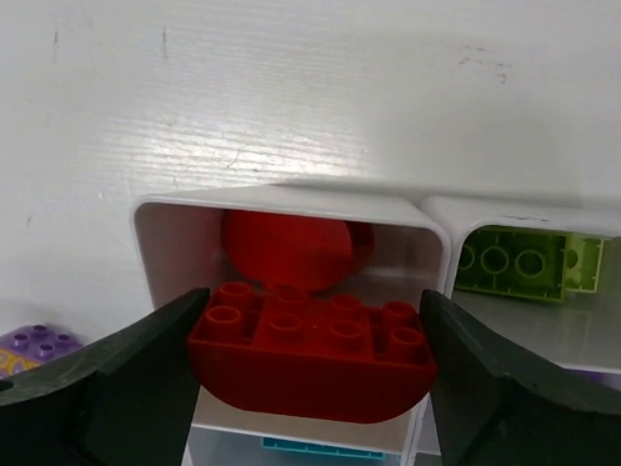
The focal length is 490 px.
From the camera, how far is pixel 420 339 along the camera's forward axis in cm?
12.1

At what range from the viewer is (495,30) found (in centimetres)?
24.9

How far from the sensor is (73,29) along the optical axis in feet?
0.92

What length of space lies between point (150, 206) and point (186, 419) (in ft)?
0.21

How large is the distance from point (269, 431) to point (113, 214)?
163 mm

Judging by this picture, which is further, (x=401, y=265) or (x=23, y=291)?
(x=23, y=291)

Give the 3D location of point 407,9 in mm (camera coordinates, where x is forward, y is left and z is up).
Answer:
(253, -51, 116)

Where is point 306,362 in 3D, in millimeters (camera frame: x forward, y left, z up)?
(114, 1, -30)

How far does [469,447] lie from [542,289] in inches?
5.99

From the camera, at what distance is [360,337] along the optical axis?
4.66 inches

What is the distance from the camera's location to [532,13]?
0.804ft

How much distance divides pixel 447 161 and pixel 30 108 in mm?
240

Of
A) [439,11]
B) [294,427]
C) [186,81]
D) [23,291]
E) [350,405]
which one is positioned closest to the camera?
[350,405]

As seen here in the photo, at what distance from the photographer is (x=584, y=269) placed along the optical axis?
0.23 meters

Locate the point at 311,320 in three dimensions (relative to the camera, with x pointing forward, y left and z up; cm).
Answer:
(12.9, 0.0, -2.3)

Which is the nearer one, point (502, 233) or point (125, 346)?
point (125, 346)

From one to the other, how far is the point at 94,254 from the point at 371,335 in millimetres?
225

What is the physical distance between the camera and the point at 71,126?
0.29 metres

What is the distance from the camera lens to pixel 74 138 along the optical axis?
0.948 ft

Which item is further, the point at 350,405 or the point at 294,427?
the point at 294,427

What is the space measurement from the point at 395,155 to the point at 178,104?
0.408 feet

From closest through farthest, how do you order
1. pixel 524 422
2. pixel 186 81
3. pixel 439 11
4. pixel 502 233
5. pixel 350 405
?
pixel 524 422, pixel 350 405, pixel 502 233, pixel 439 11, pixel 186 81

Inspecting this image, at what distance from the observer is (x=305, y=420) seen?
20.9 centimetres
